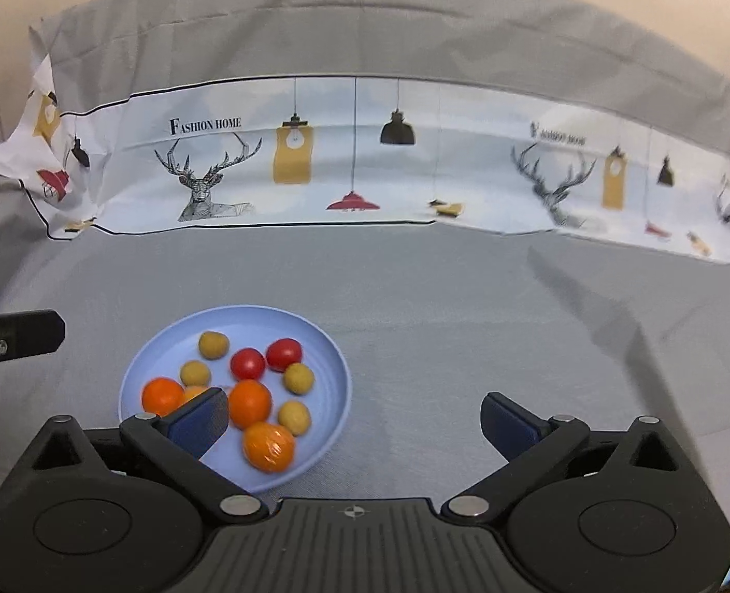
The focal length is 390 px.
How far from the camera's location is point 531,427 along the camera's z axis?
0.09m

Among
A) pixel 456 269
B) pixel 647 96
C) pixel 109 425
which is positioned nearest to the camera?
pixel 109 425

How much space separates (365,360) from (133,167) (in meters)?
0.56

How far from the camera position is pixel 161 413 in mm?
277

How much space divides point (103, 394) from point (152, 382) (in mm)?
75

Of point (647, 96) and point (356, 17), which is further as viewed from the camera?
point (647, 96)

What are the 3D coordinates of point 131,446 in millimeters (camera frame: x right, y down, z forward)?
(-52, 34, 71)

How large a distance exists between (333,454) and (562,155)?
2.106 feet

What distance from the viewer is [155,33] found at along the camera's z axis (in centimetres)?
48.4

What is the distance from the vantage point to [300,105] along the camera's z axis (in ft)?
1.91

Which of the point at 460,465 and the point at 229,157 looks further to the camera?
the point at 229,157

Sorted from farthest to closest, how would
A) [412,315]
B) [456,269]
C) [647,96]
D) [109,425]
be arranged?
[647,96] > [456,269] > [412,315] > [109,425]

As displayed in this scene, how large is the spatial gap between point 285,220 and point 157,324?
9.96 inches

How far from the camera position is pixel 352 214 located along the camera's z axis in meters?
0.58

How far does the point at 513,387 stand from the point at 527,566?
332 mm

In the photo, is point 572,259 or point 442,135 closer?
point 572,259

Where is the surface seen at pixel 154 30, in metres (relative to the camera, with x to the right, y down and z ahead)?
(-0.362, -0.466, 0.481)

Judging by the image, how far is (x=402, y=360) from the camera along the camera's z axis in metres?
0.37

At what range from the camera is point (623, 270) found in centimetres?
50.6

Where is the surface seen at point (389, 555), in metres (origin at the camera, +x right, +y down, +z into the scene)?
(0.004, 0.037, 0.047)

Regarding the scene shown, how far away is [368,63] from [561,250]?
423mm

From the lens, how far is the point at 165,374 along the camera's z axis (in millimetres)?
327

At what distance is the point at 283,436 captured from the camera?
26.4cm
